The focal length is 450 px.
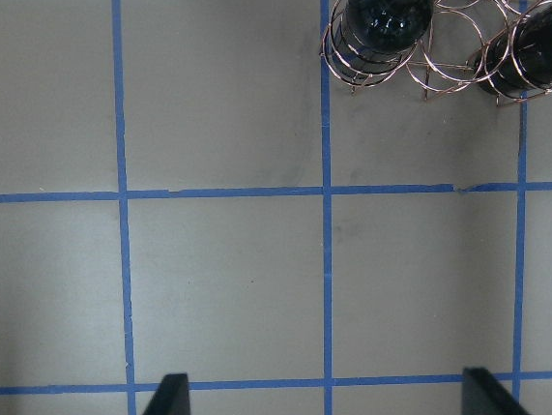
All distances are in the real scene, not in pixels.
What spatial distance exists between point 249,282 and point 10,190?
306 mm

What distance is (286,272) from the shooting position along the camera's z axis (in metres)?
0.545

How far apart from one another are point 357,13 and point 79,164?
0.363m

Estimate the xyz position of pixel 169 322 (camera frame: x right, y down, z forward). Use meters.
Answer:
(-0.130, 0.141, 0.551)

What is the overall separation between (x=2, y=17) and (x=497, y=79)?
0.562 m

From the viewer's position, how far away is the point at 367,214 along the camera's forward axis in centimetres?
53.9

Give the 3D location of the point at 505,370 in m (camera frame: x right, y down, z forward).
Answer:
(0.289, 0.206, 0.550)

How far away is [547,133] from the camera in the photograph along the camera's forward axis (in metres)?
0.528

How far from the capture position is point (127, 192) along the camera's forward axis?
0.541 metres

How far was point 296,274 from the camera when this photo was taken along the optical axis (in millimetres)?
545

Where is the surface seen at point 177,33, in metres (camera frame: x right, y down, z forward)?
(-0.115, -0.203, 0.527)

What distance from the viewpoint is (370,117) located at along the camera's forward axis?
53.0 centimetres

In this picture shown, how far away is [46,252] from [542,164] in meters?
0.610

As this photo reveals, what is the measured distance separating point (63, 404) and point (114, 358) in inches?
3.49

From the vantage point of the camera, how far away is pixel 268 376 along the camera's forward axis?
0.554 meters

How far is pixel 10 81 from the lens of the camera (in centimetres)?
53.4

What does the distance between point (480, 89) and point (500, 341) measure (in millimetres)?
312

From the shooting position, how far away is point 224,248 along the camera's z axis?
0.544m
